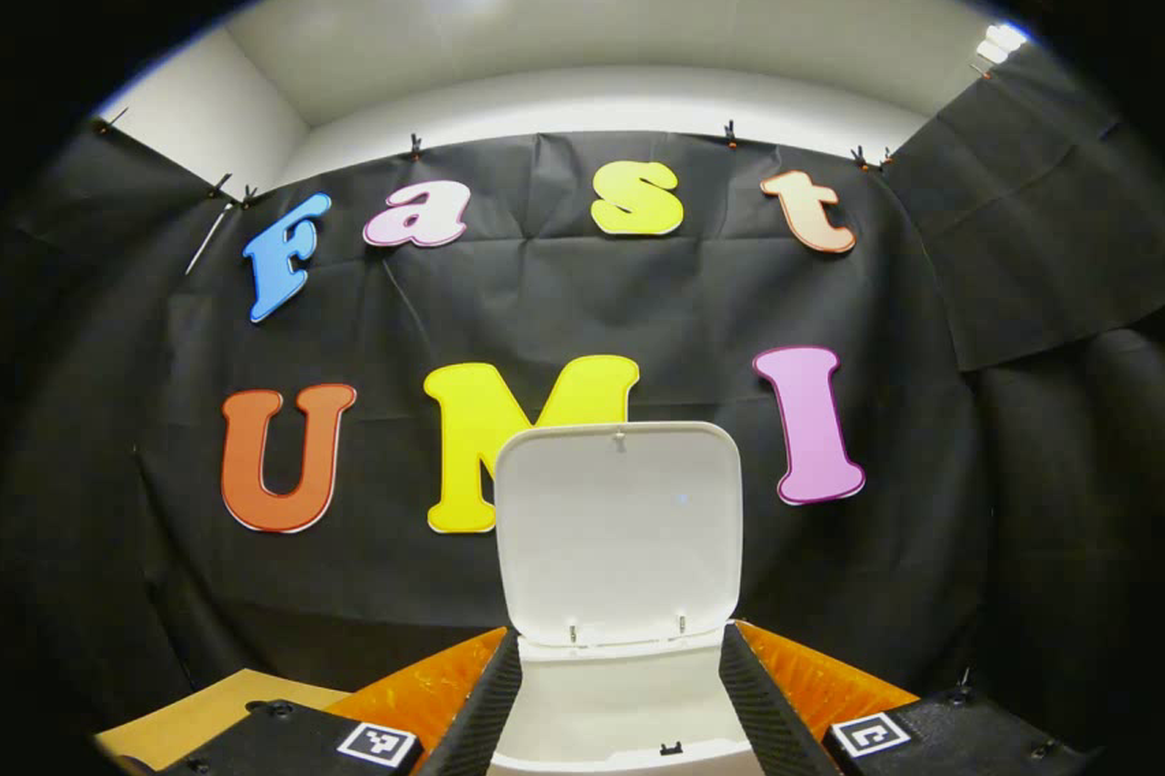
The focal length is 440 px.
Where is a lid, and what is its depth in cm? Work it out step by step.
Position in the image: (618, 492)
Edges: (496, 539), (740, 528)
Apparent size = √((740 - 496)² + (539 - 528)²) = 244 px
Real size ≈ 17.8 cm
Depth = focal length × real size / apparent size = 440 × 17.8 / 244 = 32.1 cm
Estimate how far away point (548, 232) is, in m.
0.697
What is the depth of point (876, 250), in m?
0.698
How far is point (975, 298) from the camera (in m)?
0.635
